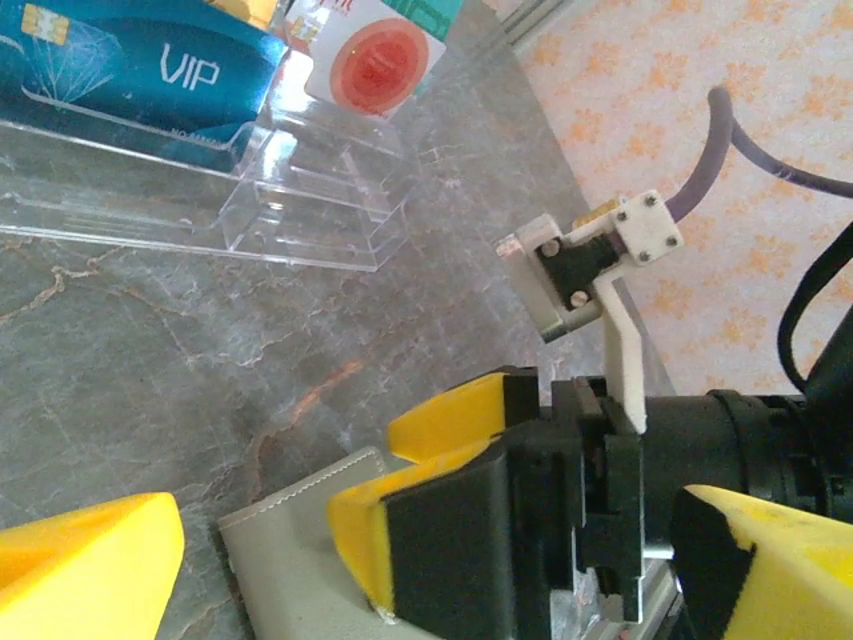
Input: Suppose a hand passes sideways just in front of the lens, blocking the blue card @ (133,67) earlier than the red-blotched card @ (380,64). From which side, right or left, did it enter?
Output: Left
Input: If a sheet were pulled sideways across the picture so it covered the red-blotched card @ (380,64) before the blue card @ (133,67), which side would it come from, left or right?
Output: Right
